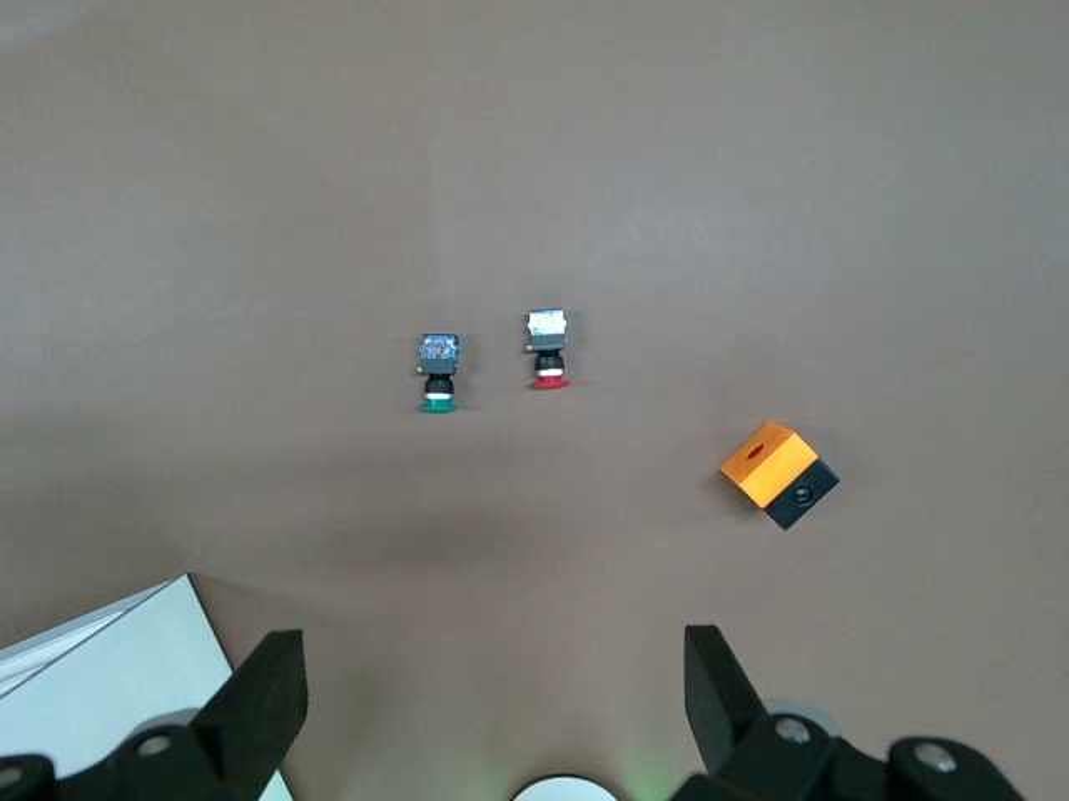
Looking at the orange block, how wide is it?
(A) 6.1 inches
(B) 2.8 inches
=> B
